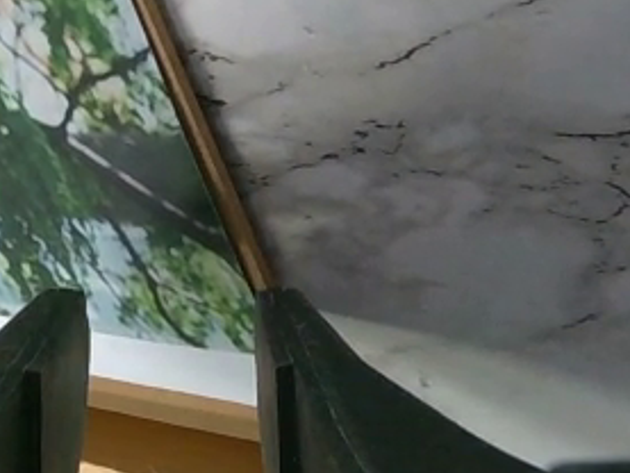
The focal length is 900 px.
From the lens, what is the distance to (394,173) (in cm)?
12.9

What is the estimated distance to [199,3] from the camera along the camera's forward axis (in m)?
0.127

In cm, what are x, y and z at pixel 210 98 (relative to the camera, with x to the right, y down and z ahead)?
(-1.6, -2.1, 13.8)

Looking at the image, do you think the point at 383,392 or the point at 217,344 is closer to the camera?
the point at 383,392

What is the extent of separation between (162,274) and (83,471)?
5.9 cm

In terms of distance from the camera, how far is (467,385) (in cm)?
14.7

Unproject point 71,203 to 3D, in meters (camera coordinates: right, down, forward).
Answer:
(-0.047, -0.006, 0.168)

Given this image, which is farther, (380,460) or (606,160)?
(606,160)

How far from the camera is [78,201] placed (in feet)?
0.546

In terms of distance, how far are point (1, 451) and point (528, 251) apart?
74mm

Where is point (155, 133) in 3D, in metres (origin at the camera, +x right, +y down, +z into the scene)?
(-0.026, -0.017, 0.145)

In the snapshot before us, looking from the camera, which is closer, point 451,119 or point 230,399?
point 451,119

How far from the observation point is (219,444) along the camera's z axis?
0.184m

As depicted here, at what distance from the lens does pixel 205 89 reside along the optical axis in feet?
0.450

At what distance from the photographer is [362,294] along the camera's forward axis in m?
0.147

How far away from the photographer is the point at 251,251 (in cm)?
15.2

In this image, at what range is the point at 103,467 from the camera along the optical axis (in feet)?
0.622

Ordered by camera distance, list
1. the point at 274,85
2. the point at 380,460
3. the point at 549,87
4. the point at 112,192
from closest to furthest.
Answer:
1. the point at 380,460
2. the point at 549,87
3. the point at 274,85
4. the point at 112,192

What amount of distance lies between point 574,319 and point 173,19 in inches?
2.82

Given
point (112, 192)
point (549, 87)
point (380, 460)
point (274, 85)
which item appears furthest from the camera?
point (112, 192)

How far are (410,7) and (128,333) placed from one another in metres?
0.101
